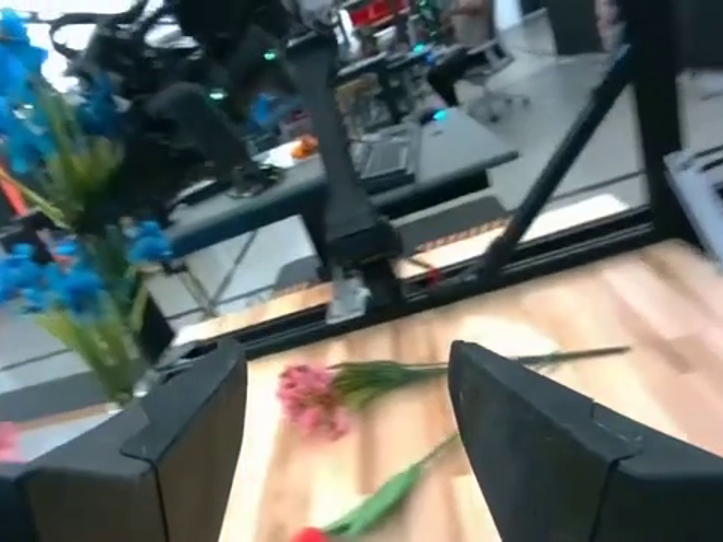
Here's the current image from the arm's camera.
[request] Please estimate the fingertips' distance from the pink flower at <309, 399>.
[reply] 43.0 cm
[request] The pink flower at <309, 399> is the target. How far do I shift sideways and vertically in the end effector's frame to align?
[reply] 0.7 cm to the left and 24.9 cm down
